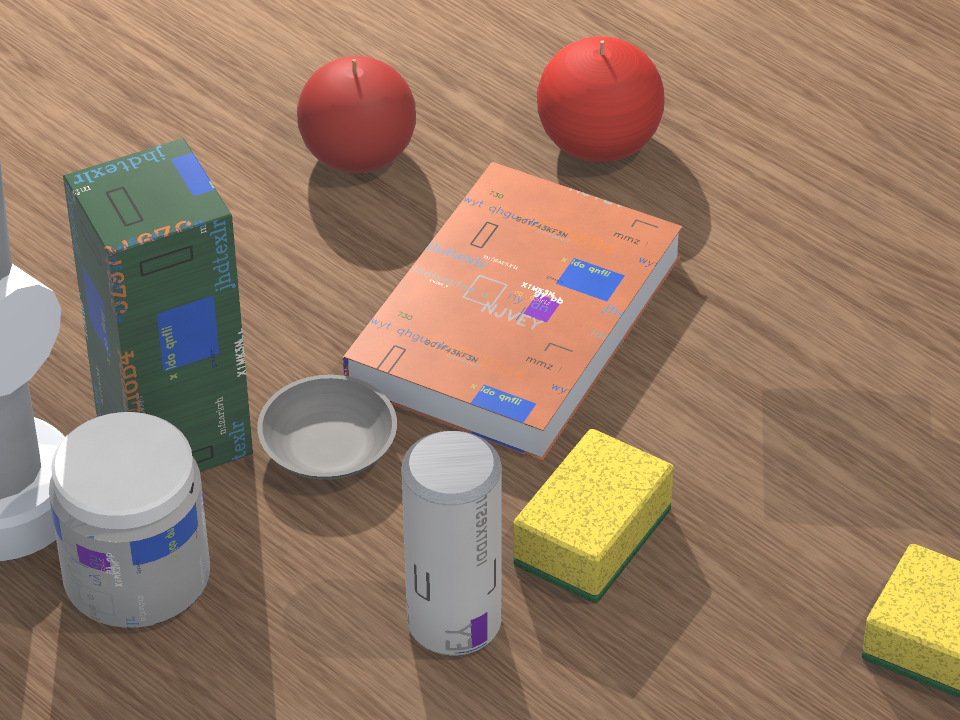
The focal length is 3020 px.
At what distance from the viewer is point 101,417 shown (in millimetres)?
1673

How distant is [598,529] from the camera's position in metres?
1.692

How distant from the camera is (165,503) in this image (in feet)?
5.356

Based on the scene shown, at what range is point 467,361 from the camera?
1.802 metres

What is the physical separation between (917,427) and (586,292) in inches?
8.53

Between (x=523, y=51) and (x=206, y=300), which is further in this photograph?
(x=523, y=51)

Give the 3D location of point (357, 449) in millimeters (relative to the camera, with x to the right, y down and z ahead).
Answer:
(-72, 53, 1783)

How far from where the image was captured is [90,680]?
5.474 feet

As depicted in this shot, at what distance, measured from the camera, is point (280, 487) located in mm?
1768

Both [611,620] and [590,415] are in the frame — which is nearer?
[611,620]

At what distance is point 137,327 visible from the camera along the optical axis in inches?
65.88

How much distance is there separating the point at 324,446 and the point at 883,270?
377mm

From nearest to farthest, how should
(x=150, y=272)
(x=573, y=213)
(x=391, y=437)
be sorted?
(x=150, y=272) < (x=391, y=437) < (x=573, y=213)

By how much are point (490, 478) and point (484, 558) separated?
5.5 centimetres

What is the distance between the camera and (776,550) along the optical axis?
1.732 meters

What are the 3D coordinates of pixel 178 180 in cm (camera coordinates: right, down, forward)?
(-16.7, -9.9, 166.8)

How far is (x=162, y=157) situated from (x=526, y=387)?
26.4 cm
